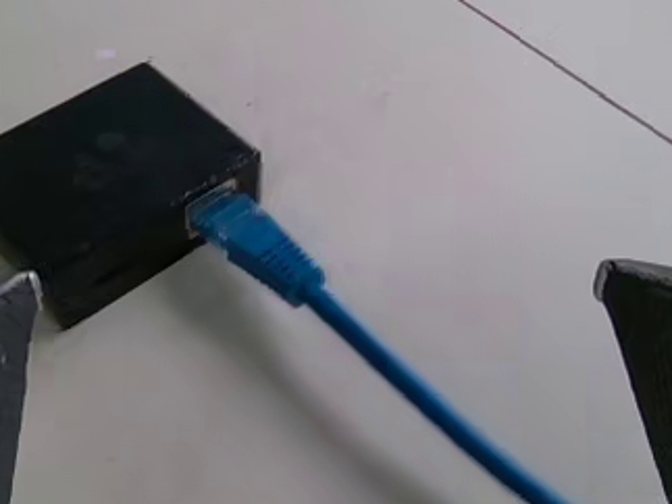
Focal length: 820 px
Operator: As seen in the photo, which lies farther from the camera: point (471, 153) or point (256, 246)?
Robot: Point (471, 153).
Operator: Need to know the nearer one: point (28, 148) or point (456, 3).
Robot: Point (28, 148).
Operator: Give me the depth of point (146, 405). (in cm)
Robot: About 16.6 cm.
